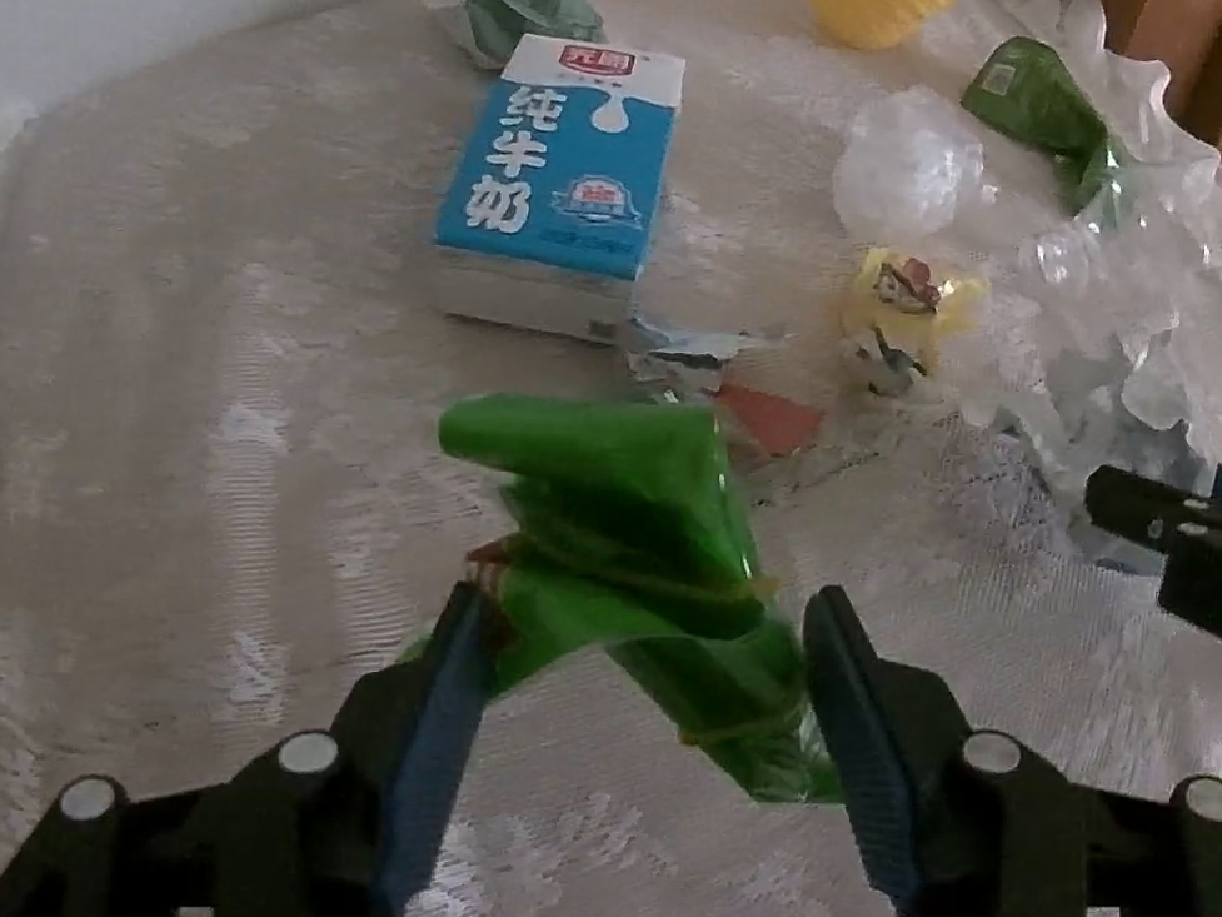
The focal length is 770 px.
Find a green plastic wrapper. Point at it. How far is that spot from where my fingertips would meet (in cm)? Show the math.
Where the fingertips would meet: at (643, 628), depth ~ 13.1 cm
Green plastic wrapper: at (634, 557), depth ~ 11.3 cm
Ahead = object depth - fingertip depth = 11.3 - 13.1 = -1.8 cm
Right of the fingertips ~ -0.1 cm
Down from the fingertips ~ -1.6 cm
Total distance = sqrt(ahead**2 + right**2 + down**2) = sqrt((-1.8)**2 + (-0.1)**2 + (-1.6)**2) = 2.4 cm
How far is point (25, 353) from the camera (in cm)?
22.5
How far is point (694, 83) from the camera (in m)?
0.315
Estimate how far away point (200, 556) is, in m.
0.208
